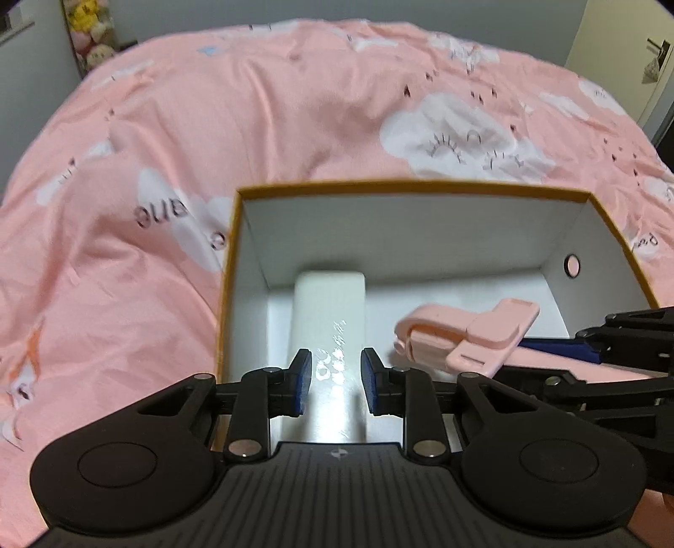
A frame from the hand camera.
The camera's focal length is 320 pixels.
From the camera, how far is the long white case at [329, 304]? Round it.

24 centimetres.

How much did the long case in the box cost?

Can't tell from the photo.

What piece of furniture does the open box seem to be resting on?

Bed

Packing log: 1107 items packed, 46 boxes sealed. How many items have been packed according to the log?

1107 items

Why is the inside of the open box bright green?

It isn't green; it's white.

